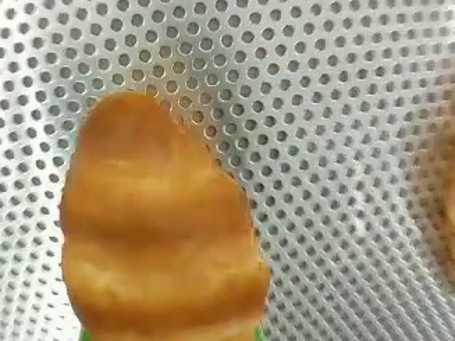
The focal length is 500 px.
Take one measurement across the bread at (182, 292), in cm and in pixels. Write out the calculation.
Actual size ≈ 4.5 cm
Opposite edges: (79, 317), (267, 272)
Size in pixels = sqrt((267 - 79)^2 + (317 - 272)^2) = 193 px
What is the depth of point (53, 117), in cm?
19.9
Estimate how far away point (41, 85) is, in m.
0.193
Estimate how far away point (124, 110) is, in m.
0.115
